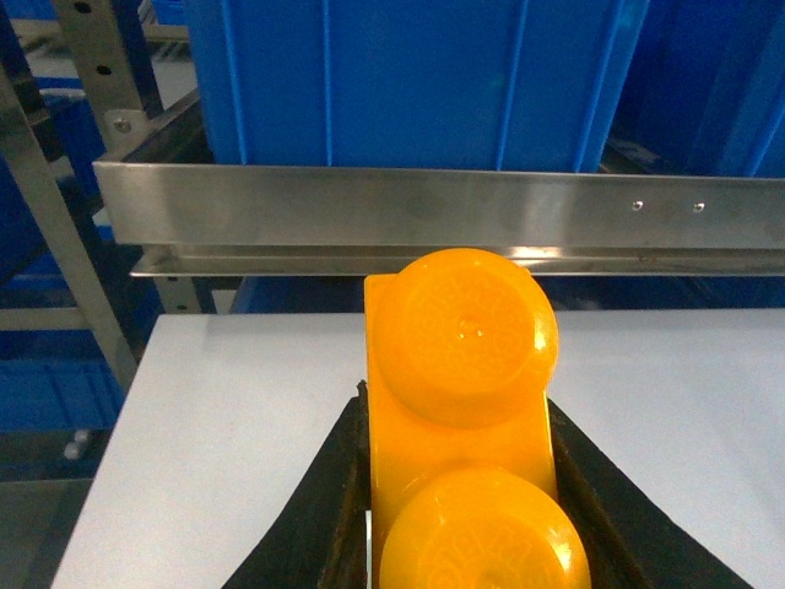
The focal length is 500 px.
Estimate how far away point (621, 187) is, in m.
0.392
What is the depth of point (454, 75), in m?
0.340
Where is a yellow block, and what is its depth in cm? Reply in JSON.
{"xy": [461, 336], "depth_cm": 7.1}
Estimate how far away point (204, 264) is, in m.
0.423
